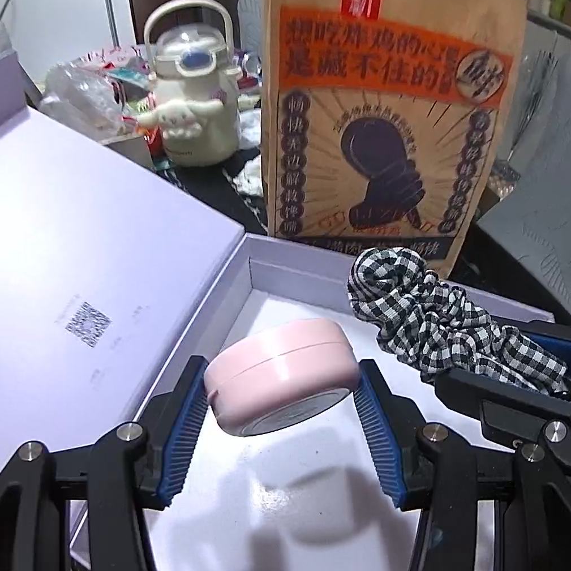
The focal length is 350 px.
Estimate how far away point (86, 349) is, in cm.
15.3
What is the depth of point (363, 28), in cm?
13.7
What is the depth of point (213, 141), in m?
0.352
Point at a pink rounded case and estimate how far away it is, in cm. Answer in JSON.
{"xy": [287, 373], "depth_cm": 9.0}
